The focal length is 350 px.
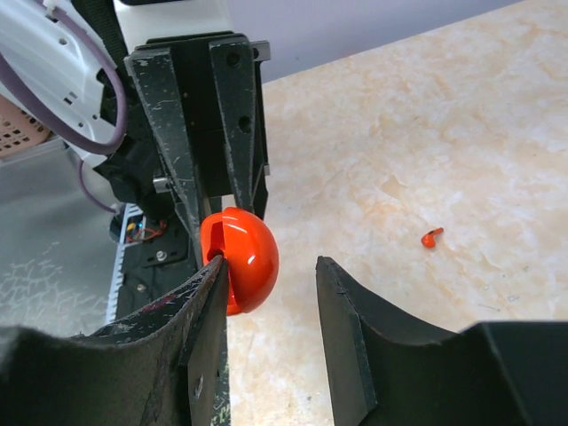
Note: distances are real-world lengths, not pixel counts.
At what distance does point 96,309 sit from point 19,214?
313 mm

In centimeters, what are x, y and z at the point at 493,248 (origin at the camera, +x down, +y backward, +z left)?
(3.6, -38.4, -23.4)

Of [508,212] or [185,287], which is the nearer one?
[185,287]

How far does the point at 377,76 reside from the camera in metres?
0.602

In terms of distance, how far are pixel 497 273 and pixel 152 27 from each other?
387 mm

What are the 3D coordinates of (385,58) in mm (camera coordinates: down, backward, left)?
(-285, -625, -184)

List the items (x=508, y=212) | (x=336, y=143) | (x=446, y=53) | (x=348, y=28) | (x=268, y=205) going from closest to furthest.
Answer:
(x=508, y=212)
(x=268, y=205)
(x=336, y=143)
(x=446, y=53)
(x=348, y=28)

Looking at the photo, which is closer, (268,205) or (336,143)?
(268,205)

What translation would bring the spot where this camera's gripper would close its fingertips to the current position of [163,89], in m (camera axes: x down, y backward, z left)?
(-0.085, -0.028, 0.058)

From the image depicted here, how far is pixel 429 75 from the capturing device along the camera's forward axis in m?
0.569

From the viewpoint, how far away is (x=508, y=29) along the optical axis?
58.2cm

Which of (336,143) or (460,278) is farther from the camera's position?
(336,143)

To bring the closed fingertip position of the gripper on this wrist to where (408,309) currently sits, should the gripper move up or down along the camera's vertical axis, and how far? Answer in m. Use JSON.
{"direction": "down", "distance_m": 0.080}

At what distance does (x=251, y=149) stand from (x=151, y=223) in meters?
0.385

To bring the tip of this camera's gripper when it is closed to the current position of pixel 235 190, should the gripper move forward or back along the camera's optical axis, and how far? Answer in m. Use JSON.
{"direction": "forward", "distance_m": 0.035}

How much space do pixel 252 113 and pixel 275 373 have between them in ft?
0.953

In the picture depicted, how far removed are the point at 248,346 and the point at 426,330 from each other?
35.3 cm

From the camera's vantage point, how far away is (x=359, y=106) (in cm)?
57.0

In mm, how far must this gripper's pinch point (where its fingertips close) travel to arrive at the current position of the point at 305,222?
322

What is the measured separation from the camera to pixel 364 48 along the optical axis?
27.72 inches

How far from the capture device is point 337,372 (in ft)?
0.322

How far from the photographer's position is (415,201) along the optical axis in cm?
44.3

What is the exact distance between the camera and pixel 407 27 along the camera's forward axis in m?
0.678

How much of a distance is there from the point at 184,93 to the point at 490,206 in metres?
0.379

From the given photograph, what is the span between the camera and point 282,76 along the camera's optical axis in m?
0.730

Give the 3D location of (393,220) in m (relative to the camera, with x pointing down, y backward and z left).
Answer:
(0.006, -0.436, -0.138)

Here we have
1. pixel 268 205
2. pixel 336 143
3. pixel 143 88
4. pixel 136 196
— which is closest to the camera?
pixel 143 88
